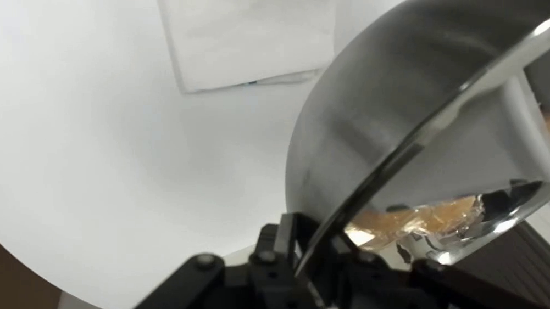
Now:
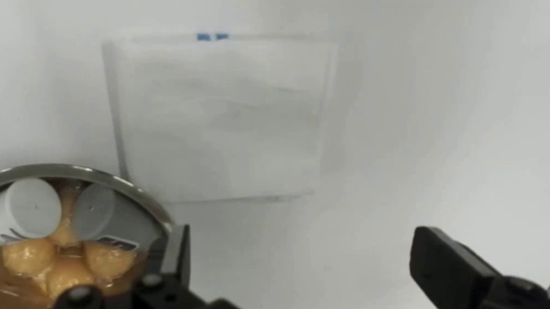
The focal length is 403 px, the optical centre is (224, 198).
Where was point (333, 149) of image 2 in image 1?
[348, 15]
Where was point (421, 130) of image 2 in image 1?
out of view
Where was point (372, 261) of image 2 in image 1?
hidden
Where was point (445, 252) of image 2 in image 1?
on the gripper
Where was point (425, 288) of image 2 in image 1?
on the gripper
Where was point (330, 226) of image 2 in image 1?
hidden
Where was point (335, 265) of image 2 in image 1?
hidden
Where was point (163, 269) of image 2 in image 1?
on the gripper
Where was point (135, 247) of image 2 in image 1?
hidden
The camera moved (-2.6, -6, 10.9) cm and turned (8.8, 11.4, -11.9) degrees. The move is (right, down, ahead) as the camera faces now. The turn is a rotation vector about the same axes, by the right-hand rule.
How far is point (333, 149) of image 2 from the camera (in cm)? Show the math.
Match in image 1: (348, 15)
Lens distortion: small
Corrected for the turn = (348, 15) rotated by (-8.8, -11.4, 11.9) degrees = (286, 110)
Parallax in x = 286 - 333 = -47 px
Pixels from centre = 286 - 224 = 62 px
Depth = (focal length * move right - pixels from centre * move ahead) / parallax = (403 * (-2.6) - 62 * 10.9) / (-47) = (-1047.8 - 675.8) / (-47) = -1723.6 / (-47) = 36.7 cm
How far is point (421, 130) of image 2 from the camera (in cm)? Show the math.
Match in image 1: out of view, so can't triangulate
Depth ~ 37.4 cm
